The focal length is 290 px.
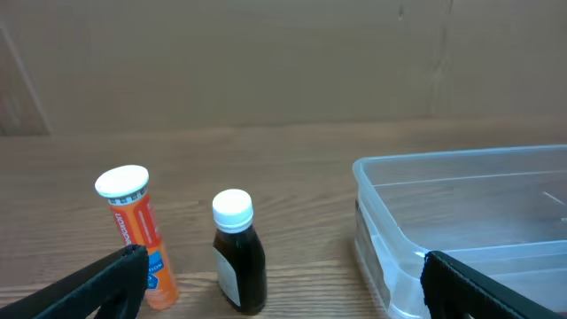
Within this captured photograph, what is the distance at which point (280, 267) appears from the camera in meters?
0.30

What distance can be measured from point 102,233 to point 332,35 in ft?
1.62

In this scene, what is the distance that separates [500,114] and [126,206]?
77.4cm

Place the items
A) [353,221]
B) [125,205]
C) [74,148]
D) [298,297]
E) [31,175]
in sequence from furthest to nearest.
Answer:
[74,148]
[31,175]
[353,221]
[298,297]
[125,205]

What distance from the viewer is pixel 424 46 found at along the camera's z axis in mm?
571

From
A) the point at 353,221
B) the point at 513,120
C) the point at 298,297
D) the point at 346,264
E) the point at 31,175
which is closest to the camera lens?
the point at 298,297

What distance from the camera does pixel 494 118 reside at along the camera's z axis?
63.8 cm

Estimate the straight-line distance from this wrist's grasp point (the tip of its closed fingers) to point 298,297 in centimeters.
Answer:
19.8

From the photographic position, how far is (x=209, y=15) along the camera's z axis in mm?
508

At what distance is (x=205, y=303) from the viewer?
0.864 feet

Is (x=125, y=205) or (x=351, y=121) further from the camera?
(x=351, y=121)

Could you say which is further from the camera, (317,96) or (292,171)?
(317,96)

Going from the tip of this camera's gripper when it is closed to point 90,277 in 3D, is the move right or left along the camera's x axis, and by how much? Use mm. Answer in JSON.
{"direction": "left", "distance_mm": 46}

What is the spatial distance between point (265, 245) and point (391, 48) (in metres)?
0.46

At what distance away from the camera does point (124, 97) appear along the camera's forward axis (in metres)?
0.56

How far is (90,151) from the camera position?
0.53 m

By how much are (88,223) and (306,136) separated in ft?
1.25

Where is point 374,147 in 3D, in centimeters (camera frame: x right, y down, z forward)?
(16.3, -2.4, 52.3)

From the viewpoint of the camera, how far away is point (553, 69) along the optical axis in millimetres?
618

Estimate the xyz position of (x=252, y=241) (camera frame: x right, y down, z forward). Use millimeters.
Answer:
(-25, 63, 225)

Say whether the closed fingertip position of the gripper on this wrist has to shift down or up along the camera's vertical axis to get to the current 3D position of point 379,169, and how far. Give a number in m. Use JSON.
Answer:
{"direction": "up", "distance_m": 0.024}

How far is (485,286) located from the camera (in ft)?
0.22

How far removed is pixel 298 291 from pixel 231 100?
415 mm

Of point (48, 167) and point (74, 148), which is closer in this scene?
point (48, 167)

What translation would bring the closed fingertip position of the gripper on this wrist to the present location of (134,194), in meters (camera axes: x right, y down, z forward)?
(-0.101, -0.011, 0.099)

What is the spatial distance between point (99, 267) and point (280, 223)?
288 mm

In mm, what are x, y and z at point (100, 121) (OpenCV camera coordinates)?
(-374, -79, 580)
